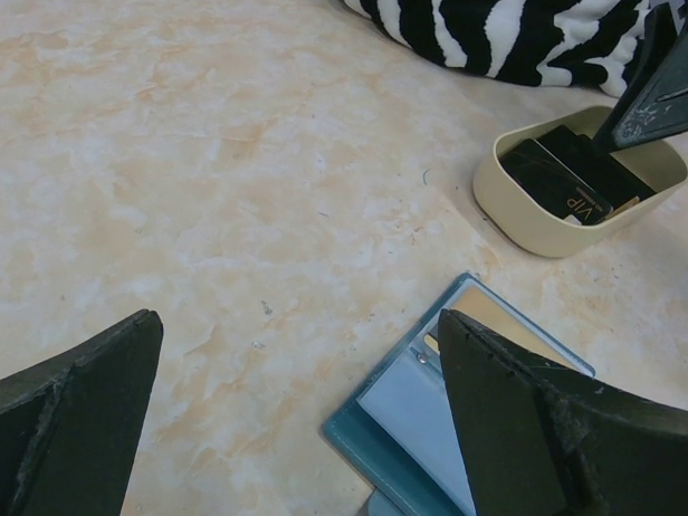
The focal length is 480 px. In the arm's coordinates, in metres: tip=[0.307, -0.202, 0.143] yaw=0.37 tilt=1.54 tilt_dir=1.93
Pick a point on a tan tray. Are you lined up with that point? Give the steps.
Tan tray: at (554, 238)
Where the gripper would land, going straight down: (259, 451)
Offset right in the image ≈ 0.201 m
Offset up in the image ≈ 0.148 m
Image right, in the arm's axes = (cos(yaw), sin(yaw)) = (cos(0.37), sin(0.37)) = (0.932, 0.362)
Image up, in the arm's axes = (-sin(yaw), cos(yaw)) = (-0.362, 0.932)
Move = offset right × image right + offset up × image up = 0.201 × (0.932, 0.362) + 0.148 × (-0.362, 0.932) = (0.134, 0.211) m
Target = tip + move = (0.307, -0.202) + (0.134, 0.211) = (0.441, 0.009) m
Distance to move = √(0.134² + 0.211²) = 0.250 m
Lined up (within 0.02 m)? 0.250 ≥ 0.02, so no
